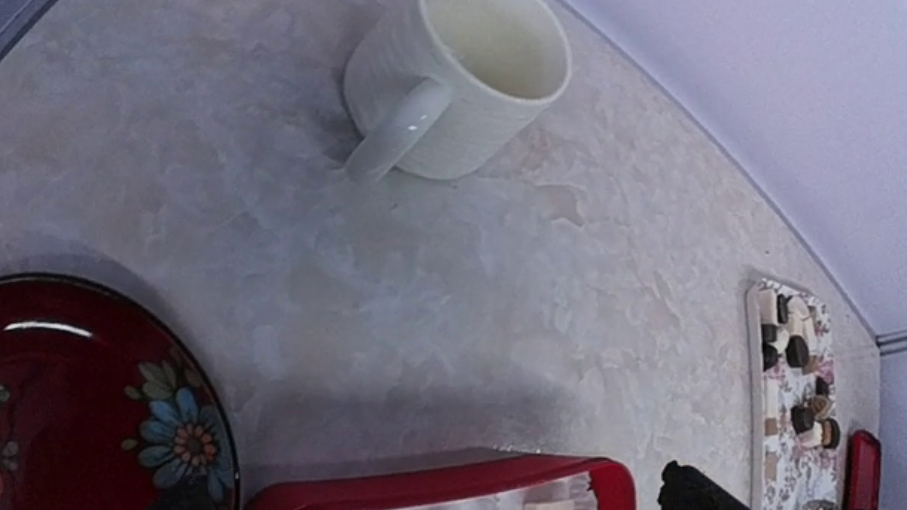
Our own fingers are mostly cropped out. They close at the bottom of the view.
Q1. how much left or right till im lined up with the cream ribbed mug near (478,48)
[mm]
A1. 27mm to the right, more or less.

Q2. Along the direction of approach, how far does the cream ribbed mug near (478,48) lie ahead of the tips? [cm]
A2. Looks like 25.0cm.

